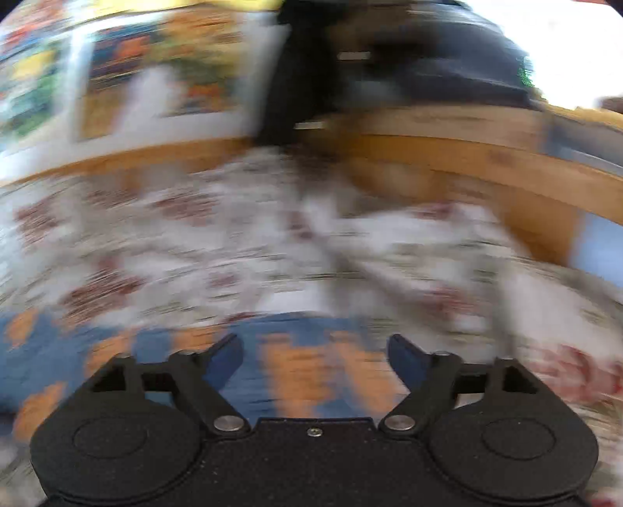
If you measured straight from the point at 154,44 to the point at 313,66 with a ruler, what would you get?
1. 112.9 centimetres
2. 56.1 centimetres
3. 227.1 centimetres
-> 2.
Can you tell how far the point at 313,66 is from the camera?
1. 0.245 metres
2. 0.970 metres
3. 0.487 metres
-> 3.
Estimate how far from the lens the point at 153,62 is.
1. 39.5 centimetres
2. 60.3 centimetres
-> 2.
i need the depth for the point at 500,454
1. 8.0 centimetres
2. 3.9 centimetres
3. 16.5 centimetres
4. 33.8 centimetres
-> 2.
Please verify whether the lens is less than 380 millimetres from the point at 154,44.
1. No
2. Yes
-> 1.
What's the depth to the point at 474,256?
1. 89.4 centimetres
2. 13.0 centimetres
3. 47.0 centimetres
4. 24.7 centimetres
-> 4.
